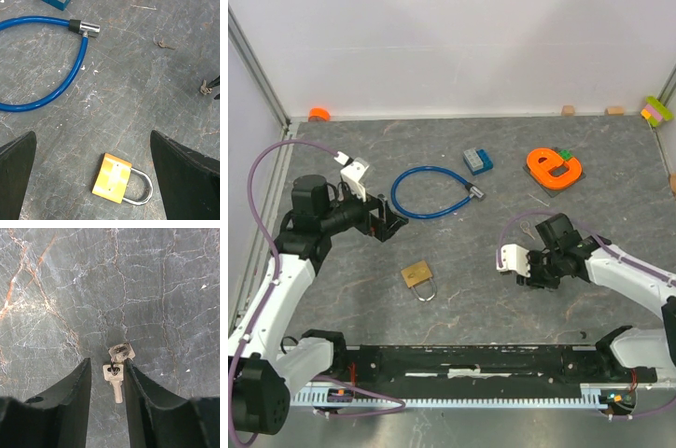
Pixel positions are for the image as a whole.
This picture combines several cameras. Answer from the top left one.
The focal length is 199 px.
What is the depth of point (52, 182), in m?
0.31
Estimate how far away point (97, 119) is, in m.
0.35
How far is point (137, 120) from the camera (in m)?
0.37
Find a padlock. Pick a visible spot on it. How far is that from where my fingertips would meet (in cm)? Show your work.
Where the fingertips would meet: at (92, 135), depth ≈ 14.9 cm
Padlock: at (120, 179), depth ≈ 31.5 cm
Forward = object depth - fingertip depth = 31.5 - 14.9 = 16.6 cm
Right of the fingertips ≈ 4.3 cm
Down from the fingertips ≈ 9.1 cm
Total distance = sqrt(forward^2 + right^2 + down^2) = sqrt(16.6^2 + 4.3^2 + 9.1^2) = 19.4 cm
